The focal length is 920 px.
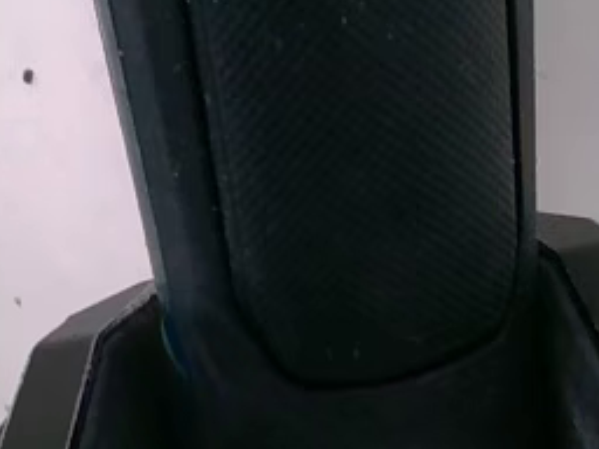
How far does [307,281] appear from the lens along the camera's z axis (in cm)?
7.2

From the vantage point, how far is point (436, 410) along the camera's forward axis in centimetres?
7.7

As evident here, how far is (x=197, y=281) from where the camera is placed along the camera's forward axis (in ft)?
0.25

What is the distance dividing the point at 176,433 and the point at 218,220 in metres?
0.03

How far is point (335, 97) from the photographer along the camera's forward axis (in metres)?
0.07

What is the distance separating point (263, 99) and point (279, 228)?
10 mm

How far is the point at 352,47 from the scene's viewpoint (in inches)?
2.60

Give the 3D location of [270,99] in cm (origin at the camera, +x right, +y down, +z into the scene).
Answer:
(-0.2, -0.9, 6.7)

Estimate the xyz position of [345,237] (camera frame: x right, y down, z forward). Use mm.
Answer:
(4, 1, 71)

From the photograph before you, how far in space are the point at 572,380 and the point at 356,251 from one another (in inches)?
0.86

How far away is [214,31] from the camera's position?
65 millimetres

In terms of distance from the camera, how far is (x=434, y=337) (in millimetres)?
75

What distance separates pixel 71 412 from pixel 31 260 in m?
0.10

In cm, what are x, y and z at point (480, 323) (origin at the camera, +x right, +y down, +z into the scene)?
(1.5, 0.8, 7.6)

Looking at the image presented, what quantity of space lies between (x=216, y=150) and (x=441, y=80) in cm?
1.8

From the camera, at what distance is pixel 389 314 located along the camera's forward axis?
2.90 inches

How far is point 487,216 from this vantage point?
0.07 m
